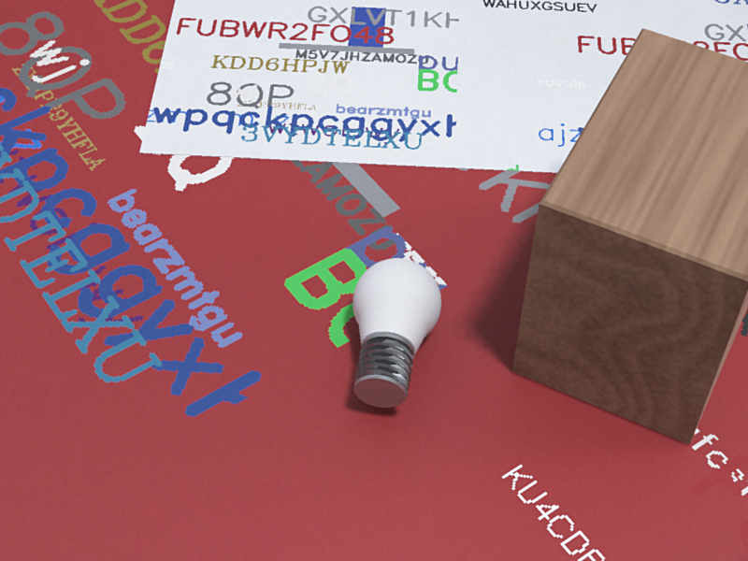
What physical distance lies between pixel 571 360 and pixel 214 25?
0.177 metres

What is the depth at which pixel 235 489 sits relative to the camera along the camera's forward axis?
1.050 ft

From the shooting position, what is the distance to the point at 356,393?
32.6 cm

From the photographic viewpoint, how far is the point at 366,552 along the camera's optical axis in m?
0.310

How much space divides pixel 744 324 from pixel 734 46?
11.4 centimetres

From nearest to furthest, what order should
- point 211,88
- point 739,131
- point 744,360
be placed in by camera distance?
point 739,131 < point 744,360 < point 211,88

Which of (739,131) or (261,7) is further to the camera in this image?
(261,7)

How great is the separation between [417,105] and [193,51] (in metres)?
0.075

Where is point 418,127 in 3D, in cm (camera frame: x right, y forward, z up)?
(1.4, 39.9, 4.7)

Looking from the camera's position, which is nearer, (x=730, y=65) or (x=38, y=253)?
(x=730, y=65)

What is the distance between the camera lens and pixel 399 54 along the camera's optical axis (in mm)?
420

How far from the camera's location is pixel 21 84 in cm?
41.0

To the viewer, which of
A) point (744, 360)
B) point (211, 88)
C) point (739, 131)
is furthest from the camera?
point (211, 88)

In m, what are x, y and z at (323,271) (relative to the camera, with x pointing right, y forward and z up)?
(-0.014, 0.364, 0.002)

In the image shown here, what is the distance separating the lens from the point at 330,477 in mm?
322

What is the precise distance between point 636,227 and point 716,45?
162 millimetres

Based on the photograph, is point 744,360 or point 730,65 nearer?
point 730,65

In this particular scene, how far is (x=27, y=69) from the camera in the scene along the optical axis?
1.359 feet

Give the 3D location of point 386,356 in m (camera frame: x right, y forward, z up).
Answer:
(0.003, 0.324, -0.019)

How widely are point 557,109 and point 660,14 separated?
60 mm

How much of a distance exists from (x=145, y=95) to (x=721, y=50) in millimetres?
185

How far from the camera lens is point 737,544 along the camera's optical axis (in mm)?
312

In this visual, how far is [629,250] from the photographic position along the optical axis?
0.946 ft
